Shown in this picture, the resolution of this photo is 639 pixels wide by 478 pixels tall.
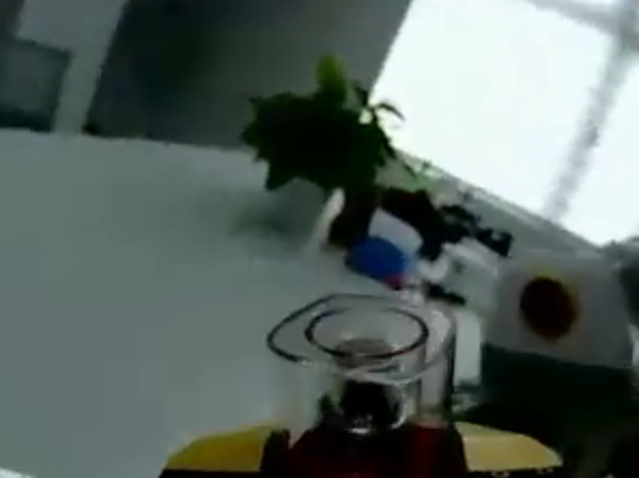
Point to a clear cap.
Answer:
(360,352)

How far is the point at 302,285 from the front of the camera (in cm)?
79.2

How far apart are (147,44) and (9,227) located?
2961 mm

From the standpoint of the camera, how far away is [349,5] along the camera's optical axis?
239.6 centimetres

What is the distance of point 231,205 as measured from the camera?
1.043 metres

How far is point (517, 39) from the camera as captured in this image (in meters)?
2.060

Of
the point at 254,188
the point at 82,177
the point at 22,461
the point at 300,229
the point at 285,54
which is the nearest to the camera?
the point at 22,461

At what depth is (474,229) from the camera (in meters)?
1.486

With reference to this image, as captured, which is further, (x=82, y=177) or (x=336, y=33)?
(x=336, y=33)

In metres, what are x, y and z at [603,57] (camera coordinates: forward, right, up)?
(1.871, 1.436, 0.934)

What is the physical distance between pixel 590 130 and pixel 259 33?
2.011 meters

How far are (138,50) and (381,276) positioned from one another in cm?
300.4

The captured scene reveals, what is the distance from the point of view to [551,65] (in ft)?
6.575

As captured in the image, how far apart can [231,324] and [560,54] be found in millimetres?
2200

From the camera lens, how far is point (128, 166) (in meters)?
1.012

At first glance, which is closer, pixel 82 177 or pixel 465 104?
pixel 82 177

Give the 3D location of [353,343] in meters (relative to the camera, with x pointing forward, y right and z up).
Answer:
(0.107, 0.008, -0.025)

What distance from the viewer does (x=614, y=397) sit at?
0.151 metres
